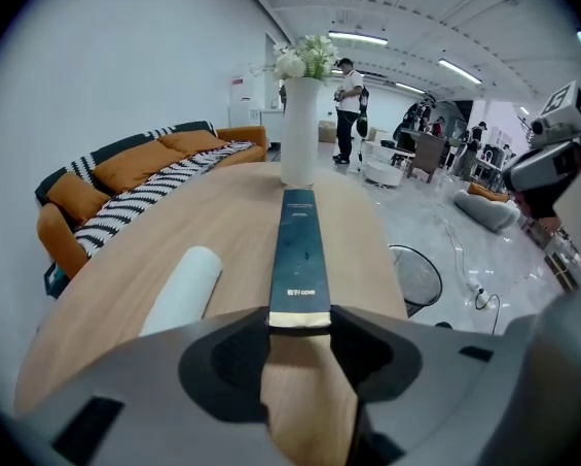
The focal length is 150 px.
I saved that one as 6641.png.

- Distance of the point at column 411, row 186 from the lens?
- The depth is 182.4 centimetres.
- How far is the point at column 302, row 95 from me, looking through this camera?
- 25.7 centimetres, roughly.
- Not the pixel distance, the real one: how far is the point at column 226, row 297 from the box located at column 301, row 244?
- Around 10.4 centimetres.
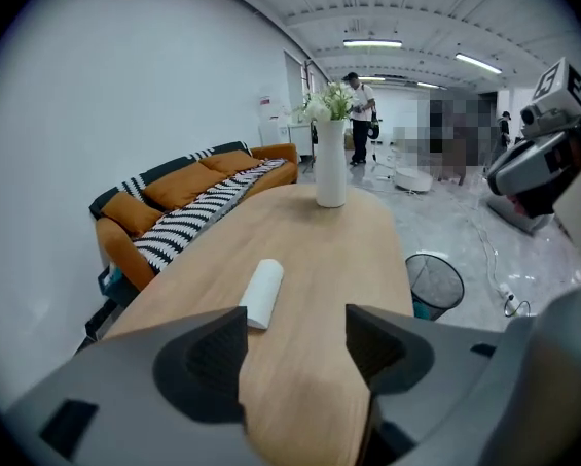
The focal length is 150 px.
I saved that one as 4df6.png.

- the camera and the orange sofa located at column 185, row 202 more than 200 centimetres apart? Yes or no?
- no
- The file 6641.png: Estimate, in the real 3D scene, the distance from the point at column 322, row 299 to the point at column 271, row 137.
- I get 330.2 centimetres.
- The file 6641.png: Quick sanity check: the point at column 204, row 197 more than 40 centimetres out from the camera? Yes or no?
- no
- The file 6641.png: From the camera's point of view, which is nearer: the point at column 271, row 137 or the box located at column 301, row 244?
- The box located at column 301, row 244 is nearer the lens.
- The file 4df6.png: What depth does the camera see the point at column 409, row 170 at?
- 159.9 centimetres or so.
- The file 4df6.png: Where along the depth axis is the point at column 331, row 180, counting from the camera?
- Approximately 40.7 centimetres.
